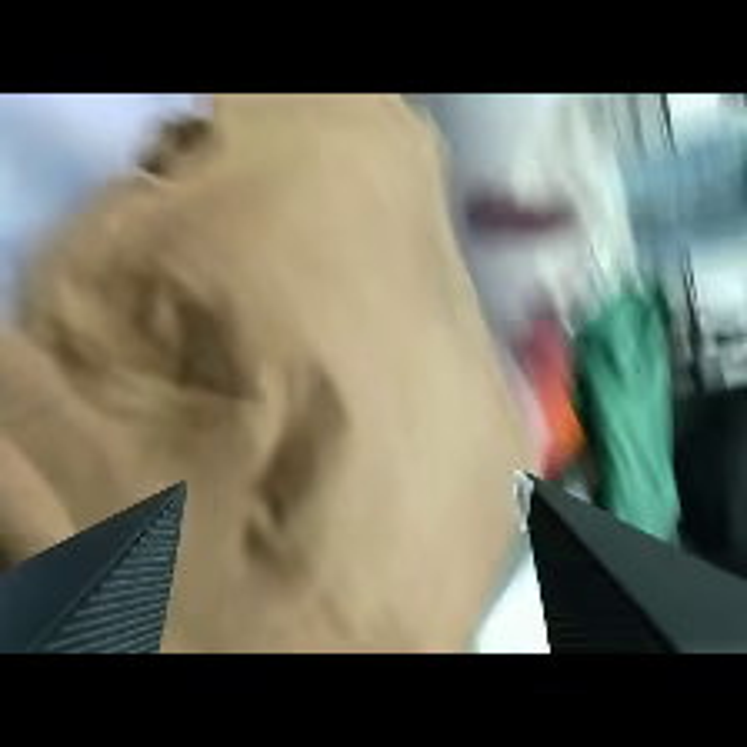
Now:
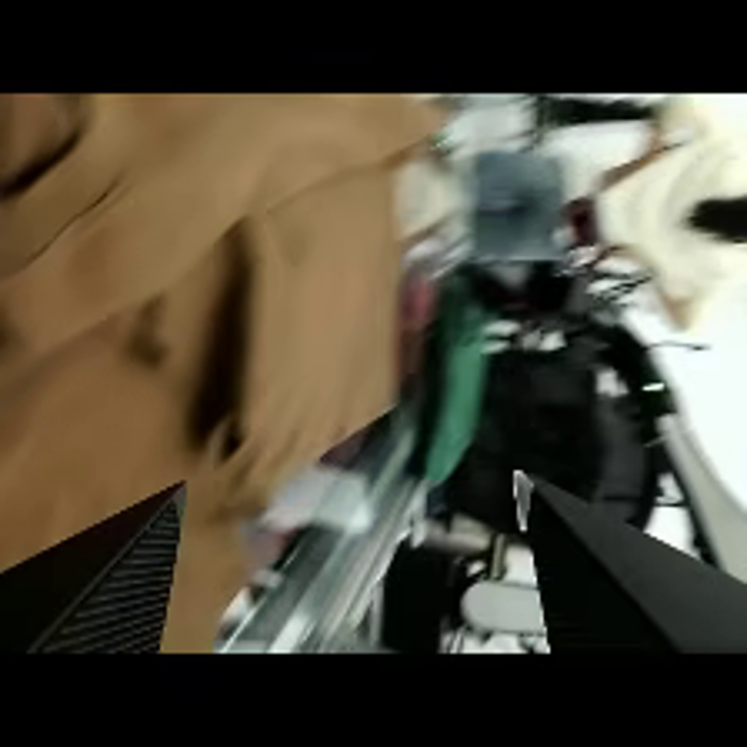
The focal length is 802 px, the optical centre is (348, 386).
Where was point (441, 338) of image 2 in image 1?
[590, 392]
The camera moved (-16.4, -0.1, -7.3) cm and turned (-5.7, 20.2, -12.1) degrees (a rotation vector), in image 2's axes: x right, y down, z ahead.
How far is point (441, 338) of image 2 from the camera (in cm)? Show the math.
Same point in image 1: (590, 392)
Lens distortion: small
Corrected for the turn = (590, 392) rotated by (5.7, -20.2, 12.1) degrees = (304, 333)
Disparity in x = 304 - 441 = -137 px
Pixels from centre = 304 - 348 = -44 px
Depth = (focal length × move right - pixels from centre × move ahead) / disparity = (802 × (-16.4) - (-44) × (-7.3)) / (-137) = (-13152.8 - 321.2) / (-137) = -13474 / (-137) = 98.4 cm
